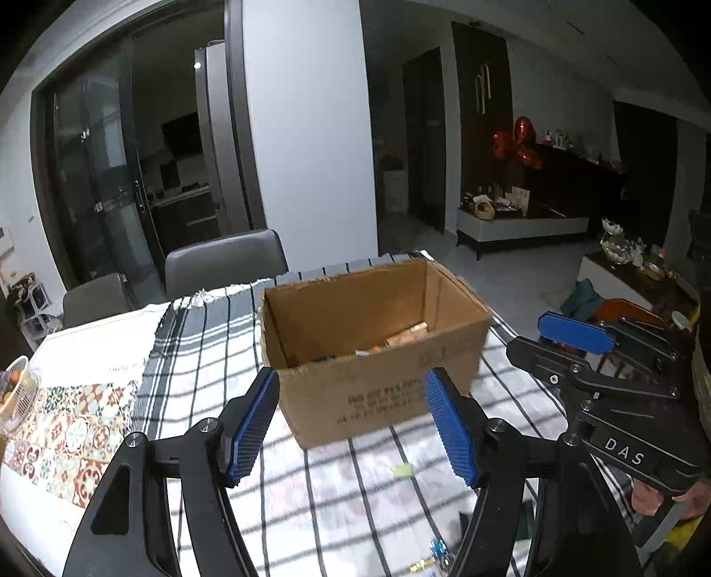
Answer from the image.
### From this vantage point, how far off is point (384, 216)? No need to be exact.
3.5 metres

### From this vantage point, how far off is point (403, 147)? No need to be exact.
3.2 metres

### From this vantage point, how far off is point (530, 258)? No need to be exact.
2.3 metres

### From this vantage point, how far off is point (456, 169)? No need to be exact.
2.3 metres

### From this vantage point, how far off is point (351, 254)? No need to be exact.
1.6 metres

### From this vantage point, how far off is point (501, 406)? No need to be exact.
0.3 metres

